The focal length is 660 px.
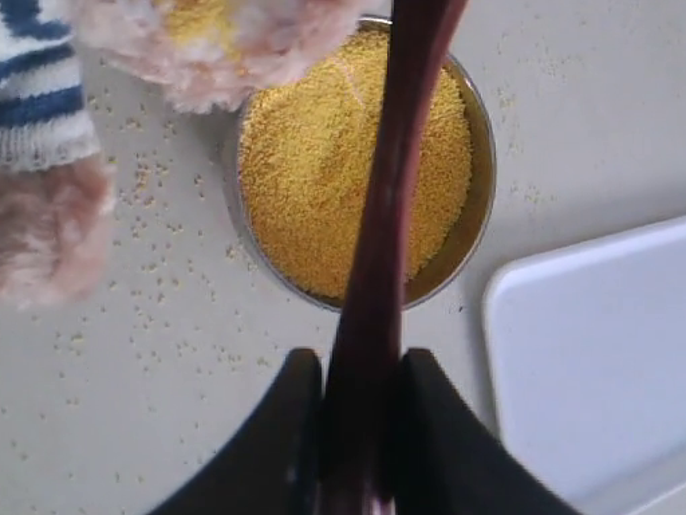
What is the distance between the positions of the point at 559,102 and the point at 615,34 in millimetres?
75

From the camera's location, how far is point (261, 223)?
11.85 inches

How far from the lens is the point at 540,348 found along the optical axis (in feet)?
1.438

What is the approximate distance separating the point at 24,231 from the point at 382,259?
0.451ft

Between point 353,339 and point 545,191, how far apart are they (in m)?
0.363

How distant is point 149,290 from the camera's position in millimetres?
326

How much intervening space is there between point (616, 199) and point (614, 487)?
0.203 meters

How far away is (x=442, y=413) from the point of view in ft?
0.305

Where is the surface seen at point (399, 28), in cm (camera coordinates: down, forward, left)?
(-3.7, 10.5, -0.9)

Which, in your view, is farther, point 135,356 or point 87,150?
point 135,356

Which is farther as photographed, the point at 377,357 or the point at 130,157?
the point at 130,157

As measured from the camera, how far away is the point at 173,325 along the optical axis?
1.092 feet

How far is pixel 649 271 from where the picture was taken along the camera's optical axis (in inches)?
19.00

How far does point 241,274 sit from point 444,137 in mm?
127

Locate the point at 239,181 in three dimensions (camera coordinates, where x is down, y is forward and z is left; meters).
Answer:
(-0.031, 0.274, 0.043)

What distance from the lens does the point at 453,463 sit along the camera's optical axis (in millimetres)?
81

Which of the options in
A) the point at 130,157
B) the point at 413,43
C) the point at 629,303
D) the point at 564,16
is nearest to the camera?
the point at 413,43

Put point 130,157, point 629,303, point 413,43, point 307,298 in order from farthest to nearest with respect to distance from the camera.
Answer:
point 629,303, point 130,157, point 307,298, point 413,43

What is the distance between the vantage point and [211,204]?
33.6cm

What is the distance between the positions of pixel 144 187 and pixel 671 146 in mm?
386

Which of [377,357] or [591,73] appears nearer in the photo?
[377,357]

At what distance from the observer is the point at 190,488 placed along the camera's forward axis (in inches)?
3.00

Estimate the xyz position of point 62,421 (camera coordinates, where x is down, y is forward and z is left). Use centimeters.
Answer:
(7.5, 31.4, 12.8)
